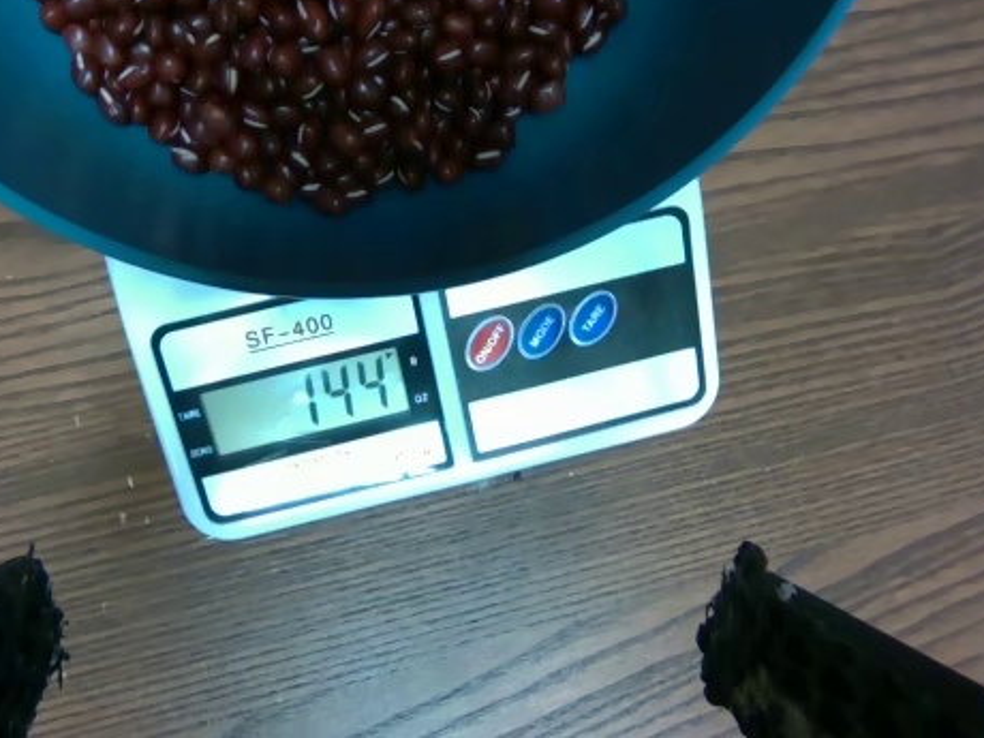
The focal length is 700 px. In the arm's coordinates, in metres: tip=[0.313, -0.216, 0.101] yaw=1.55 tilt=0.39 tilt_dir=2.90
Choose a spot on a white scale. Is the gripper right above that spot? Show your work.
White scale: at (341, 405)
Where the gripper would land: (364, 452)
Gap right in the picture ≈ -0.006 m
Gap up in the picture ≈ 0.013 m
Picture right, in the arm's axes = (cos(yaw), sin(yaw)) = (cos(1.55), sin(1.55)) = (0.021, 1.000)
Picture up, in the arm's axes = (-sin(yaw), cos(yaw)) = (-1.000, 0.021)
Move = gap right * picture right + gap up * picture up = -0.006 * (0.021, 1.000) + 0.013 * (-1.000, 0.021) = (-0.013, -0.006) m
Goal = tip + move = (0.313, -0.216) + (-0.013, -0.006) = (0.300, -0.222) m
Distance to move = sqrt((-0.013)^2 + (-0.006)^2) = 0.014 m
Lined up (within 0.02 m)? 0.014 < 0.02, so yes
